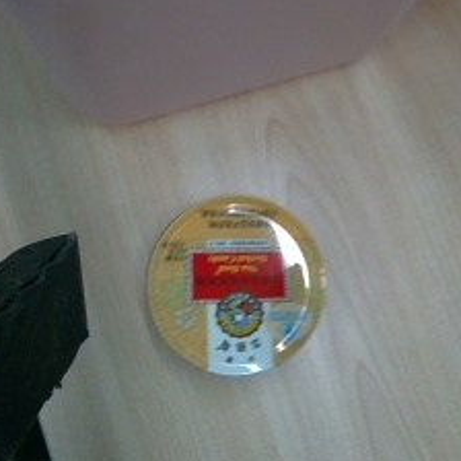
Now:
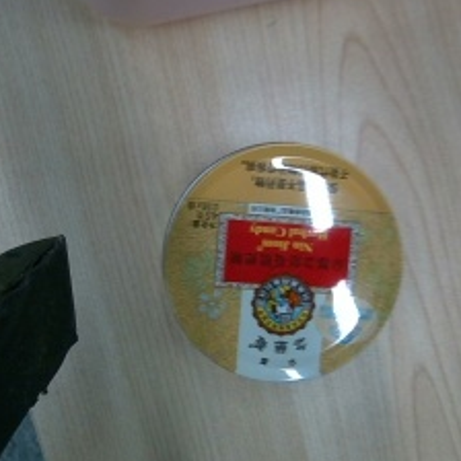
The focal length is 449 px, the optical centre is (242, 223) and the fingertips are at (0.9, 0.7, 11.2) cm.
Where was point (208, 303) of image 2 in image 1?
[183, 317]
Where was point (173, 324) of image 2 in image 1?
[157, 337]
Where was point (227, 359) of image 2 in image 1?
[200, 359]
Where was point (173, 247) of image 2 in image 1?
[153, 277]
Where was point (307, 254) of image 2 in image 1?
[253, 273]
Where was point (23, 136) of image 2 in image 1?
[35, 210]
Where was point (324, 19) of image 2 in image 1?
[251, 110]
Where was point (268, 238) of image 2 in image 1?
[223, 265]
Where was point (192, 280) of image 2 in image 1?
[169, 301]
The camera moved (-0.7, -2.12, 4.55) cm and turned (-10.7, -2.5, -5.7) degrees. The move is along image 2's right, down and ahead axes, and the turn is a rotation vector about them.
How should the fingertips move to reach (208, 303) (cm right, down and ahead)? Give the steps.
Match in image 1: (183, 317)
Lens distortion: small
Without the rotation = (183, 317) rotated by (10.7, 2.5, 5.7) degrees = (199, 227)
Disparity in y = 227 - 303 = -76 px
Pixels from centre = 227 - 223 = 4 px
Depth = (focal length · move down - pixels from centre · move ahead) / disparity = (449 · (-2.12) - 4 · 4.55) / (-76) = (-951.88 - 18.2) / (-76) = -970.08 / (-76) = 12.8 cm
Right of the camera = (x - centre x) · depth / focal length = (208 - 242) · 12.8 / 449 = -1.0 cm
Down from the camera = (y - centre y) · depth / focal length = (303 - 223) · 12.8 / 449 = 2.3 cm
Offset = (right, down, depth) - fingertips = (-1.0, 2.3, 12.8) - (0.9, 0.7, 11.2) = (-1.9, 1.6, 1.6) cm
Would the fingertips close on that exact spot? no
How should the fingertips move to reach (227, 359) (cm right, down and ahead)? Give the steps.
Match in image 1: (200, 359)
Lens distortion: small
Without the rotation = (200, 359) rotated by (10.7, 2.5, 5.7) degrees = (212, 268)
Disparity in y = 268 - 359 = -91 px
Pixels from centre = 268 - 223 = 45 px
Depth = (focal length · move down - pixels from centre · move ahead) / disparity = (449 · (-2.12) - 45 · 4.55) / (-91) = (-951.88 - 204.75) / (-91) = -1156.63 / (-91) = 12.7 cm
Right of the camera = (x - centre x) · depth / focal length = (227 - 242) · 12.7 / 449 = -0.4 cm
Down from the camera = (y - centre y) · depth / focal length = (359 - 223) · 12.7 / 449 = 3.8 cm
Offset = (right, down, depth) - fingertips = (-0.4, 3.8, 12.7) - (0.9, 0.7, 11.2) = (-1.3, 3.1, 1.5) cm
Would the fingertips close on that exact spot? no
